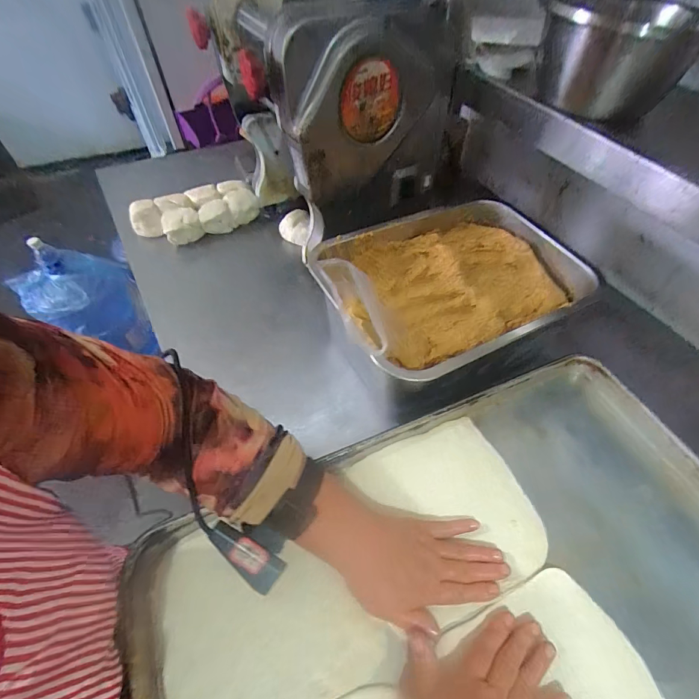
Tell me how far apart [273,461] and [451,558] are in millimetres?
200

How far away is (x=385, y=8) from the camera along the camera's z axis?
565 millimetres

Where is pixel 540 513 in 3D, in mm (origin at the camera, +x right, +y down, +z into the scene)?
(214, 183, 382)

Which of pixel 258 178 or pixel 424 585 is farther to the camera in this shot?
pixel 258 178

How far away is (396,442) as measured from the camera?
1.414 ft

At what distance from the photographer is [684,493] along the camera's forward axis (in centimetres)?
37.4

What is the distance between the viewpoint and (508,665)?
11.29 inches

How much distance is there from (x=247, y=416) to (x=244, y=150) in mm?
848

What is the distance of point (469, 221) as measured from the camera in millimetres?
602

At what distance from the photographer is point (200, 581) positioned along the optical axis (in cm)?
34.2

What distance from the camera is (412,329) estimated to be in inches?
19.96

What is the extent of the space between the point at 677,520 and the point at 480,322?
311mm

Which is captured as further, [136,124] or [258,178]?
[136,124]

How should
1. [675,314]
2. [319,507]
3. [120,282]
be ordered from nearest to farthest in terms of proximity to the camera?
1. [319,507]
2. [675,314]
3. [120,282]

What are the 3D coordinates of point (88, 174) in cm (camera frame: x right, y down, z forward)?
(-130.9, -87.5, 205.3)

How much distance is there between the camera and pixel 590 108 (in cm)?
43.5

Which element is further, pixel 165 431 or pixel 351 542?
pixel 351 542

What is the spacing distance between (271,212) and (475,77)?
0.44 meters

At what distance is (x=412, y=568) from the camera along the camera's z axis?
0.32 m

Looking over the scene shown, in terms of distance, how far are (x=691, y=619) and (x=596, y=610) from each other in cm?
9.0

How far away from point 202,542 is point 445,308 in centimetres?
41.6

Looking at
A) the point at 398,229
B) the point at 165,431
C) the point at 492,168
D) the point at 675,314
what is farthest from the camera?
the point at 492,168

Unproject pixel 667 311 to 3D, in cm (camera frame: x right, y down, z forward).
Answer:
(59.5, -6.8, 64.8)
